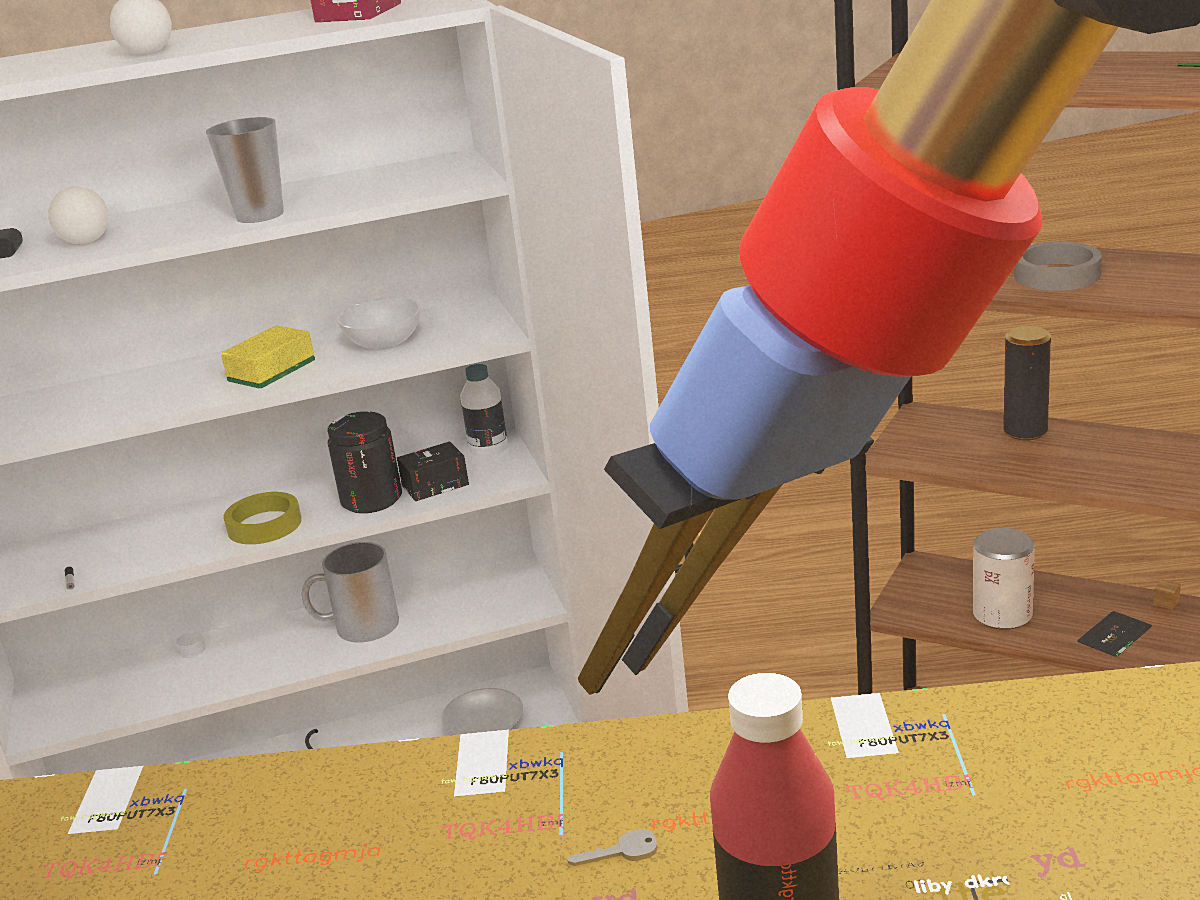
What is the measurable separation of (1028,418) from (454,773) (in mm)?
1144

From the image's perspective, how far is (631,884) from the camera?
2.479 ft

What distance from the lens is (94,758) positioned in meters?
2.127

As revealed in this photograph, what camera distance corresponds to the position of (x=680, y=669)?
5.439ft

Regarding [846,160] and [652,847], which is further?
[652,847]

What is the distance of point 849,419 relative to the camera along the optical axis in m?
0.412

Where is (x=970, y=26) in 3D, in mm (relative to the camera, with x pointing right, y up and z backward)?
(85, 97, -335)

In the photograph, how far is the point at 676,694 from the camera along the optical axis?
5.478ft

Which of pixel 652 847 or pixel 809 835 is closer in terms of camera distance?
pixel 809 835

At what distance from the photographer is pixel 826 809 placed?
2.018 feet

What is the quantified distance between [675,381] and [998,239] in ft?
0.307

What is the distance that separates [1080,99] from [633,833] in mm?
1012

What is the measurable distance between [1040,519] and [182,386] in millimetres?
1485

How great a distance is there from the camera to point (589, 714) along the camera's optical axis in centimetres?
210.0

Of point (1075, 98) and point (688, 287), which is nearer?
point (1075, 98)

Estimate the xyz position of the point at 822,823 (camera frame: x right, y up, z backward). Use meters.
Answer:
(0.093, -0.156, -0.614)

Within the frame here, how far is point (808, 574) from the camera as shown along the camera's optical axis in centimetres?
247.4
